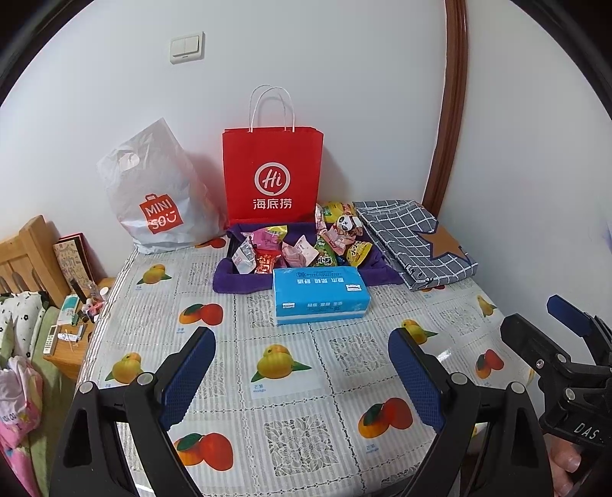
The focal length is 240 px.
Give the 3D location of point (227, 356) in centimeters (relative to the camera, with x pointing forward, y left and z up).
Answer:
(32.6, 11.3, -13.8)

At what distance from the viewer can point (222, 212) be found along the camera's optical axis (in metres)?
0.640

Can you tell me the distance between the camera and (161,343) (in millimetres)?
325

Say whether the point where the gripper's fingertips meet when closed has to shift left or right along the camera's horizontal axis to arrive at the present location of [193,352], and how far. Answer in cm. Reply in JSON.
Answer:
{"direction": "left", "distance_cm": 4.5}

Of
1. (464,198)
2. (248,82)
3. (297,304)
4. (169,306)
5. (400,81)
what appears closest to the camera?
(297,304)

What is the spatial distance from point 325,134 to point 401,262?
0.400 metres

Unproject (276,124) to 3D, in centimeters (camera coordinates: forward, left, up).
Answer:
(53.8, 6.6, 37.1)

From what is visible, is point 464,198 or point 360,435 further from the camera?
point 464,198

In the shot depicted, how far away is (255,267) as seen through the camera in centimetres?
45.2

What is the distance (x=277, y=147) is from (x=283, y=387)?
18.52 inches

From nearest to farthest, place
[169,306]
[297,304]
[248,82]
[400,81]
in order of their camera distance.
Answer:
[297,304] → [169,306] → [248,82] → [400,81]

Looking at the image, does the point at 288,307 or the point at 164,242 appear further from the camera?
the point at 164,242

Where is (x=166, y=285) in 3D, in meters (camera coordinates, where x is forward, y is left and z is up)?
(0.435, 0.285, -0.040)

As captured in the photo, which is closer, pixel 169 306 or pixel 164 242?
pixel 169 306

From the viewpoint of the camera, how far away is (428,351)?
1.111 feet

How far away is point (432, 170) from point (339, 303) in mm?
662

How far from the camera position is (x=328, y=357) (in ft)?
1.108

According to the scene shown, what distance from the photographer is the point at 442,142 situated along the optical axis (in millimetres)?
611

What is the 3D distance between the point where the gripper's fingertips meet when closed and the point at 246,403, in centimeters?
21.4

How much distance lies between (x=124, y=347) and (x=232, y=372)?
208 mm

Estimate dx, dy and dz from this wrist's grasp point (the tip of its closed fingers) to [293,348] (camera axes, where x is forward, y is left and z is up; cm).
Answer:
(21.9, 1.2, -9.3)

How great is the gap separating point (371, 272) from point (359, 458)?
13.42 inches

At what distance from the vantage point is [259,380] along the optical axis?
0.296 meters

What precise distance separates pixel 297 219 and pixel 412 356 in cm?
54.4

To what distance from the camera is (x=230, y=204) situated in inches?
21.57

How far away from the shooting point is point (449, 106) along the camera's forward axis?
0.522m

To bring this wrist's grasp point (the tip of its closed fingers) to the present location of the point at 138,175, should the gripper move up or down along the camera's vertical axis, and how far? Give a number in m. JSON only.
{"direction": "up", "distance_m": 0.221}
